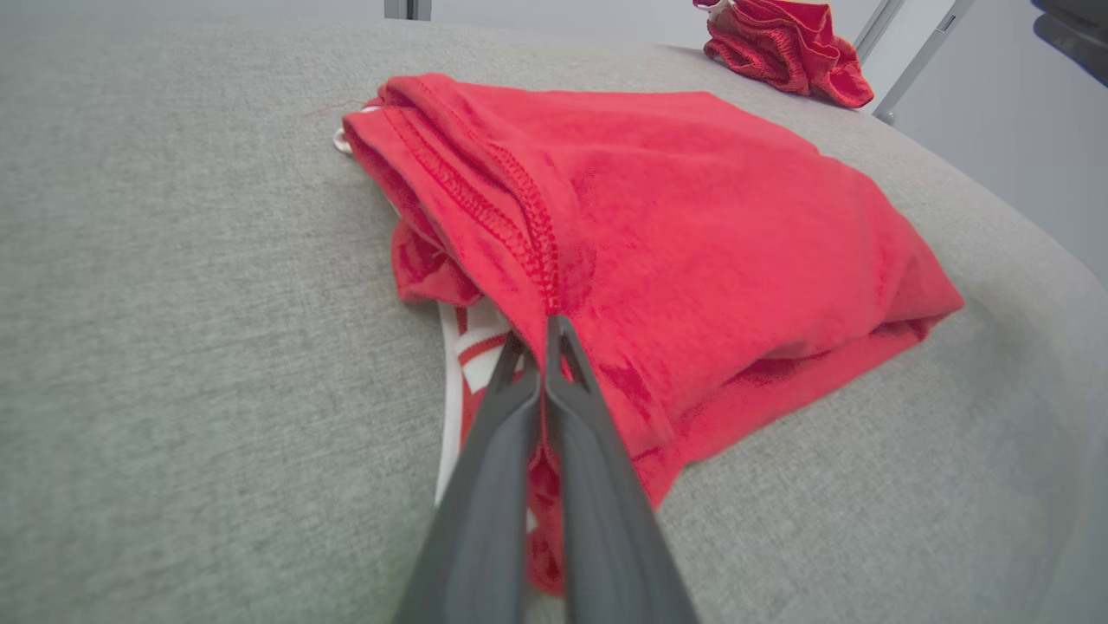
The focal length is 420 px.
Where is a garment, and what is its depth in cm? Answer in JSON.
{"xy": [692, 199], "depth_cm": 14.3}
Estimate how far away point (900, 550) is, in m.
0.124
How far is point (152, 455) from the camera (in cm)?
8.9
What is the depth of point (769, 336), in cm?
11.5
